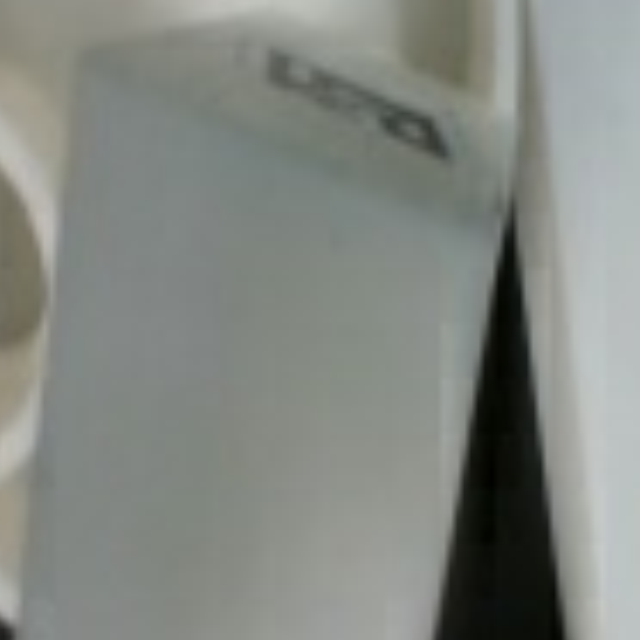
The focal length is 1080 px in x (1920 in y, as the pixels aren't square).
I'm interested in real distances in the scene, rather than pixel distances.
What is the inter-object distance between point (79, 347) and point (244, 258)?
1.4 centimetres

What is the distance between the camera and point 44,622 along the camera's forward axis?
0.09 meters

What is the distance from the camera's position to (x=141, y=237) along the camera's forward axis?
0.09 metres

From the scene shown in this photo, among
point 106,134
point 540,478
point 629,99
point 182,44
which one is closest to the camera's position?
point 106,134

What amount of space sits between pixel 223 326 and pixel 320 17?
0.284 ft

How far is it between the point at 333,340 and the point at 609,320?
0.08 m

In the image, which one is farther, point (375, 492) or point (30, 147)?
point (30, 147)

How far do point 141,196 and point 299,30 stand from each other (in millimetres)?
70

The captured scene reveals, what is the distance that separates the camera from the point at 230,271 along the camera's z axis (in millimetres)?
89

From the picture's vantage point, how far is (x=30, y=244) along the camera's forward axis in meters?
0.18

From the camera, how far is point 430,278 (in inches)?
3.56

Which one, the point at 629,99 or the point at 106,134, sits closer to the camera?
the point at 106,134

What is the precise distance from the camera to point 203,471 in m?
0.09

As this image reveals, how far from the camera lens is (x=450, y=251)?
0.296 feet

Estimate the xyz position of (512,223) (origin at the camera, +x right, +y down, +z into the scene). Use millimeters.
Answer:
(33, -9, 186)

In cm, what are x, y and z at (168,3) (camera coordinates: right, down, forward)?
(-2.4, -2.8, 17.2)

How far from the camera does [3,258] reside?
7.02 inches

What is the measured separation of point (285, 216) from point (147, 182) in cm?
1.1

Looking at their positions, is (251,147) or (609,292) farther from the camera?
(609,292)

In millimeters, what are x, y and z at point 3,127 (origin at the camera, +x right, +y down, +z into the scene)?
(-44, -15, 153)

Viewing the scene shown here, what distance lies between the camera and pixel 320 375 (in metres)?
0.09

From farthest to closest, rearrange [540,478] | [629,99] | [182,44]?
[540,478]
[629,99]
[182,44]

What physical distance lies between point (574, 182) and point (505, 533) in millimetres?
52
